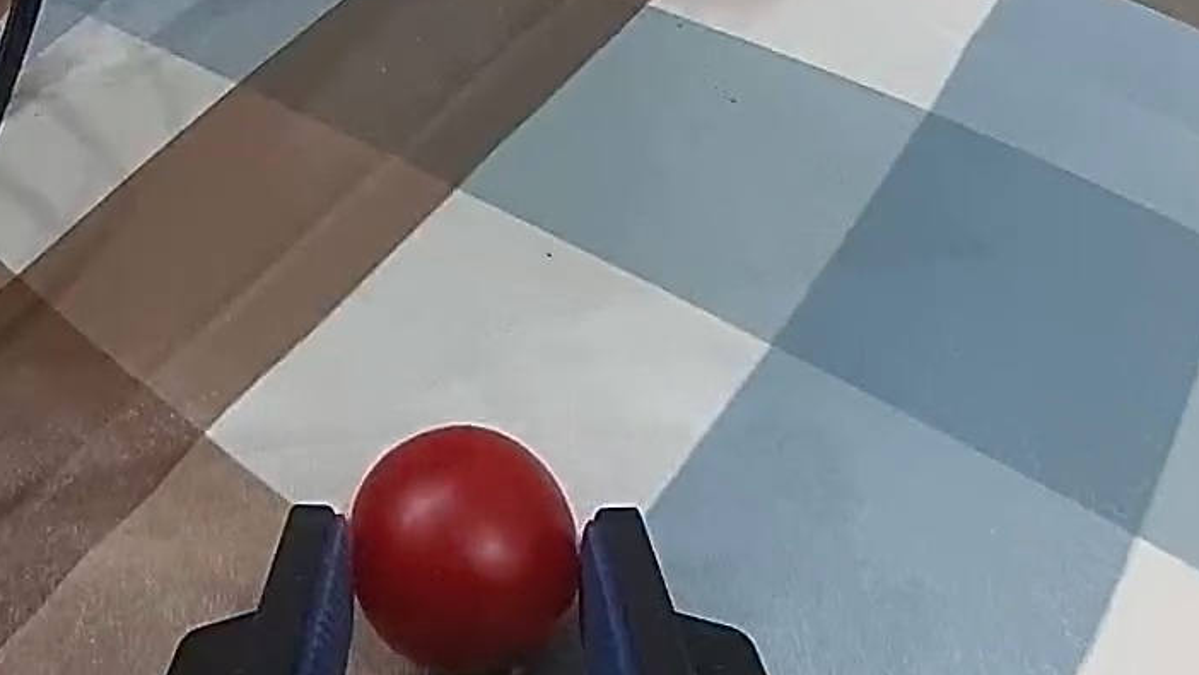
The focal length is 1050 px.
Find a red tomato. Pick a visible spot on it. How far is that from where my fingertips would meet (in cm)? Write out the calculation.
Where the fingertips would meet: pixel (475, 574), depth ≈ 12.9 cm
Red tomato: pixel (465, 545), depth ≈ 11.5 cm
Ahead = object depth − fingertip depth = 11.5 − 12.9 = -1.4 cm
Right of the fingertips ≈ -0.1 cm
Down from the fingertips ≈ -0.8 cm
Total distance = √(ahead² + right² + down²) = √((-1.4)² + (-0.1)² + (-0.8)²) = 1.6 cm
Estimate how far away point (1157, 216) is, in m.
0.16
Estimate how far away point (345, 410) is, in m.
0.17
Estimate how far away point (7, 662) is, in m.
0.15
